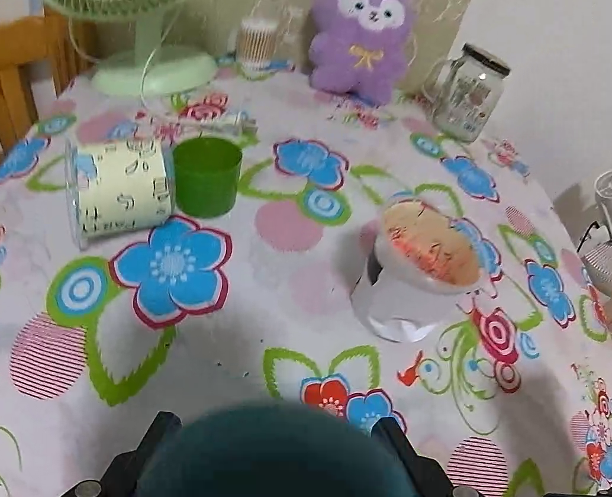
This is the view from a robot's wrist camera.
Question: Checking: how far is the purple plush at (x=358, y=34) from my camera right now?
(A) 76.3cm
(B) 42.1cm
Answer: B

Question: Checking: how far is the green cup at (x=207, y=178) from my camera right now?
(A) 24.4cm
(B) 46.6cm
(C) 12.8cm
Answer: A

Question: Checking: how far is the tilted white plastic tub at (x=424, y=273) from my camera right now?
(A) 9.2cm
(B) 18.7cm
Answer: B

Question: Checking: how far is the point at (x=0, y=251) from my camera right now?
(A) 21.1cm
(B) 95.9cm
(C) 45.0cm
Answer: A

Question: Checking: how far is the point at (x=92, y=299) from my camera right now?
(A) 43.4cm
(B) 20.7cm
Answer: B

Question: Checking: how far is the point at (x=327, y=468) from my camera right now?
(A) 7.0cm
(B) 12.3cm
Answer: A

